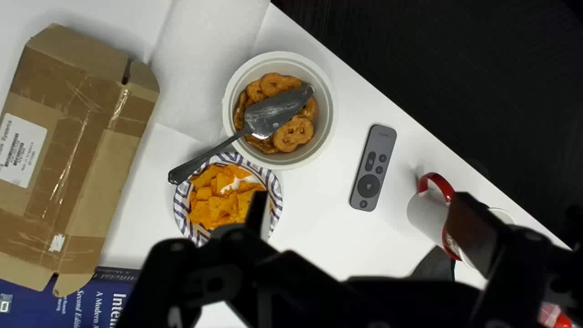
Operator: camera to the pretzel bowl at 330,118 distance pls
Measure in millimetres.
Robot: 494 mm
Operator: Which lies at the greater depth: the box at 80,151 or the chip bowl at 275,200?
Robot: the chip bowl
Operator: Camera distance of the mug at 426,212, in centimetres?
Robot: 53.6 cm
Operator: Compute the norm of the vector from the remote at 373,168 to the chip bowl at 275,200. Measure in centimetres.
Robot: 17.2 cm
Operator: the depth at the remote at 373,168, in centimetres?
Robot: 55.4 cm
